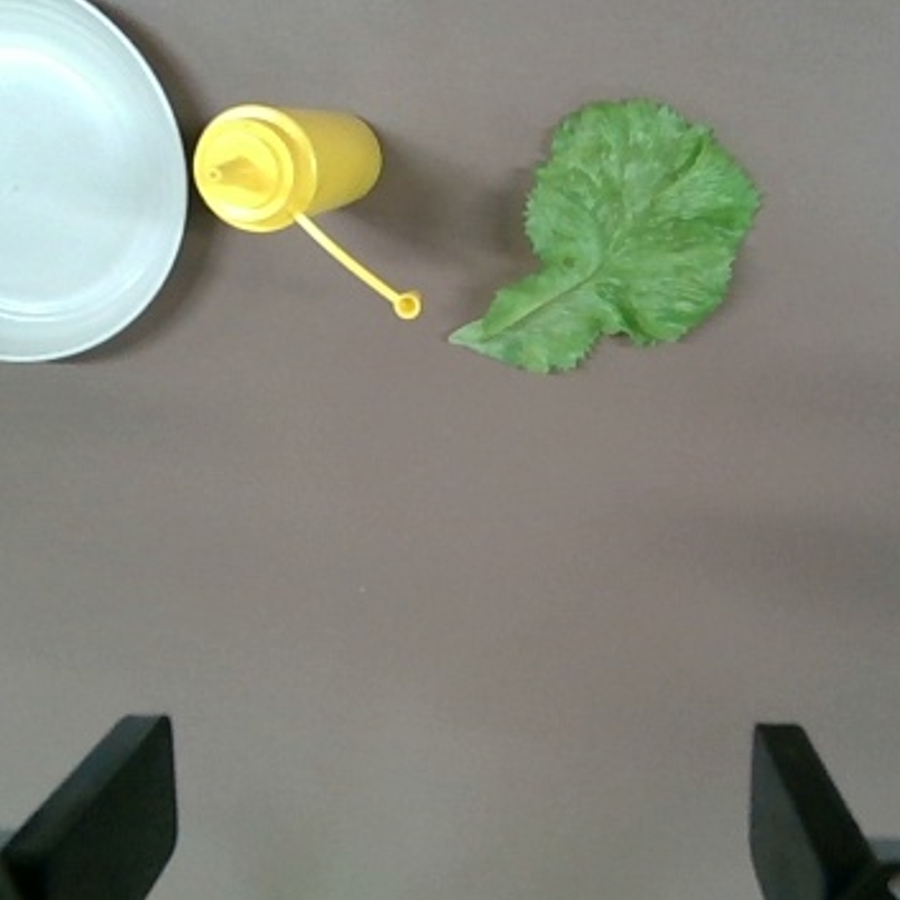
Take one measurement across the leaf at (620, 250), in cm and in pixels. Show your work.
Actual size ≈ 14.2 cm
Edge pixels: (561, 368), (687, 120)
Size in the image = √((687 - 561)² + (368 - 120)²) = 278 px
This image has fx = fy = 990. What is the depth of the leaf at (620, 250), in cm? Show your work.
Depth = focal length × actual size / size in the image = 990 × 14.2 / 278 = 50.6 cm
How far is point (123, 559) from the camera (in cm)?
58.0
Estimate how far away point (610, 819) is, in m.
0.614
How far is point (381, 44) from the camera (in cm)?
49.4
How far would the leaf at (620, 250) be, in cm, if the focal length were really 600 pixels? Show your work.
Depth = focal length × actual size / size in the image = 600 × 14.2 / 278 = 30.6 cm
